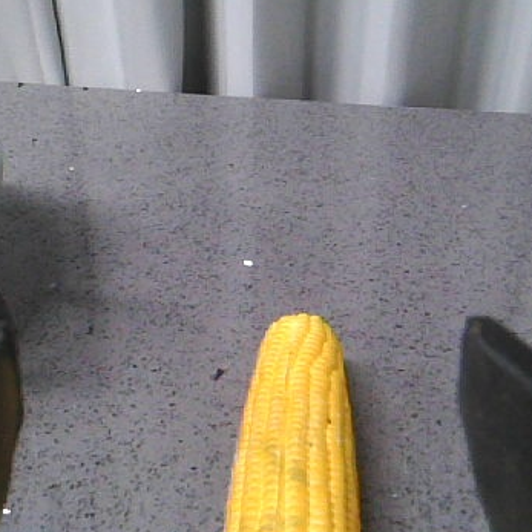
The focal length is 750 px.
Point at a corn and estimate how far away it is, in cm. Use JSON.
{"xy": [295, 479], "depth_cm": 28.0}
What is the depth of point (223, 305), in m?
0.441
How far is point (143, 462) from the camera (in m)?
0.346
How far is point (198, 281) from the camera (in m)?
0.462
